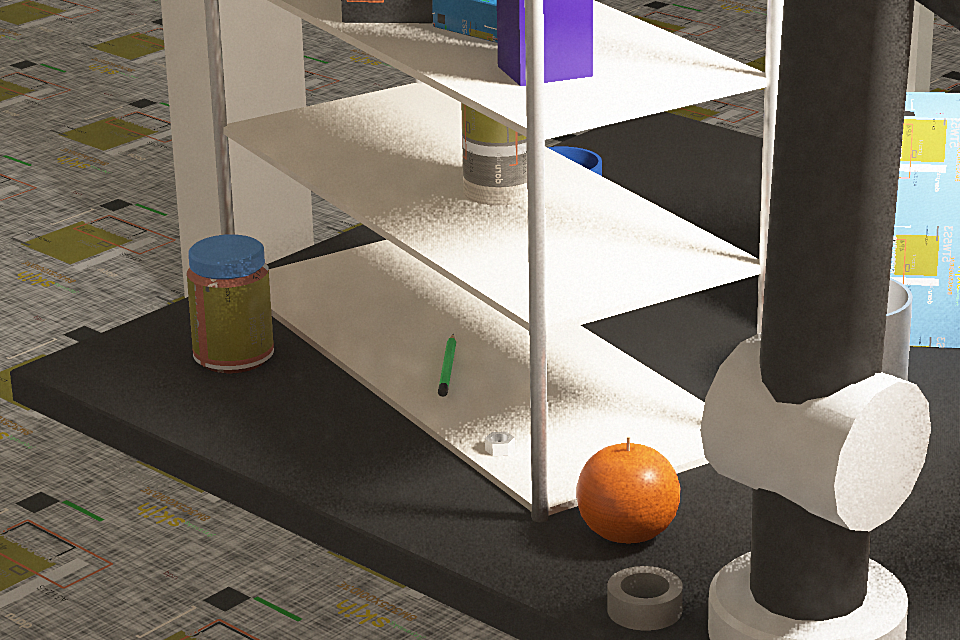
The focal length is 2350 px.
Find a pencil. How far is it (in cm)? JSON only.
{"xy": [447, 366], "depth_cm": 184.7}
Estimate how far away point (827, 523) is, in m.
1.428
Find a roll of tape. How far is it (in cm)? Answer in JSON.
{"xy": [644, 598], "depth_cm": 151.6}
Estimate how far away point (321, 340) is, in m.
1.913
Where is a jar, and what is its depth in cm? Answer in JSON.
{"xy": [229, 303], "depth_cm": 184.3}
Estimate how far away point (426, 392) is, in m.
1.823
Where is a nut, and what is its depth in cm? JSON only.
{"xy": [499, 443], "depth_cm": 172.1}
